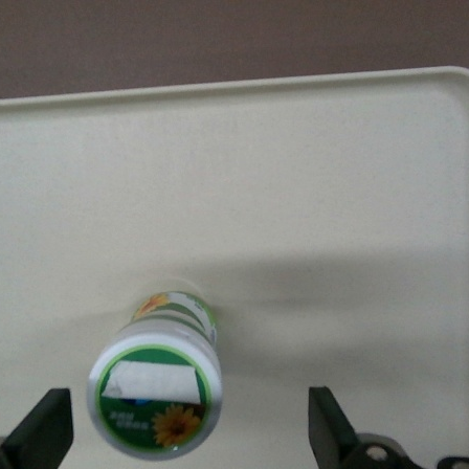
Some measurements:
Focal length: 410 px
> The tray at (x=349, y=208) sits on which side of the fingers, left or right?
right
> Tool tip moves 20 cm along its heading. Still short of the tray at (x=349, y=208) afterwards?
no
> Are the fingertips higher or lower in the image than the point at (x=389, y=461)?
higher
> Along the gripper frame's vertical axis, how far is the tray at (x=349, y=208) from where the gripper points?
6.8 cm up
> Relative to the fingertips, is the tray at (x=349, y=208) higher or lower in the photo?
higher
